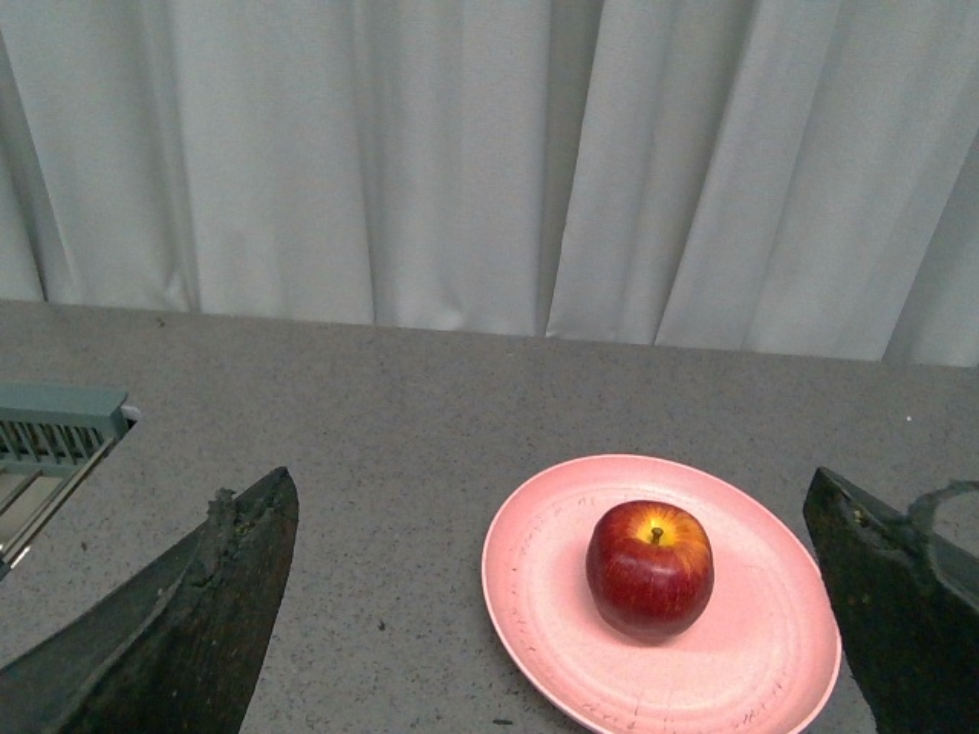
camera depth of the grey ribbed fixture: 58 centimeters
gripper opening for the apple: 7 centimeters
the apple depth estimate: 35 centimeters
